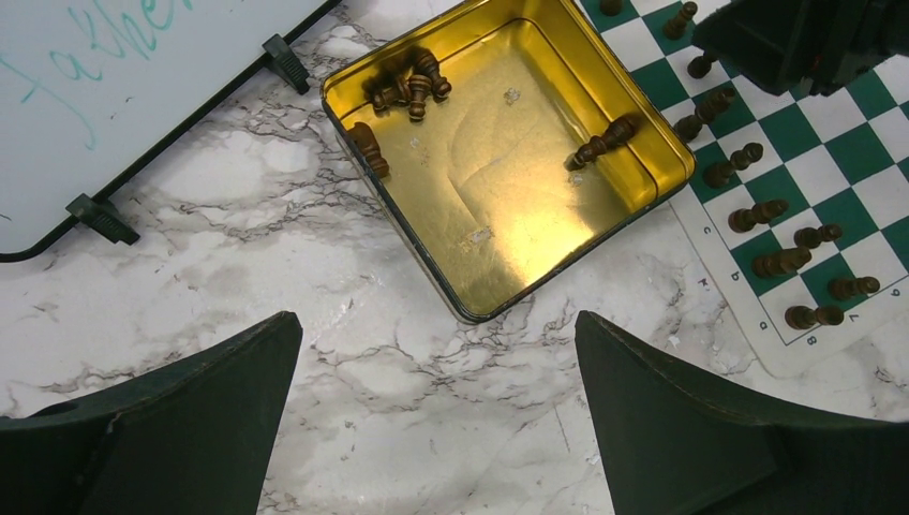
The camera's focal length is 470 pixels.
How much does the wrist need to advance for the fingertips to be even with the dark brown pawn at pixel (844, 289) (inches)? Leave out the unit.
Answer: 4.2
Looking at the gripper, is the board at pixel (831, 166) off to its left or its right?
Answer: right
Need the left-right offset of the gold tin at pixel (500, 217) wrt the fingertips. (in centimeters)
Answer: 3.7 to the right
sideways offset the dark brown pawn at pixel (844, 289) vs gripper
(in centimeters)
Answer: 27.3 to the right
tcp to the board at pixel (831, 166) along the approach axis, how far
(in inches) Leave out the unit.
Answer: 7.5
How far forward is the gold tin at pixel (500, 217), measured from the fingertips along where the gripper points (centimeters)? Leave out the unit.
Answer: 14.6
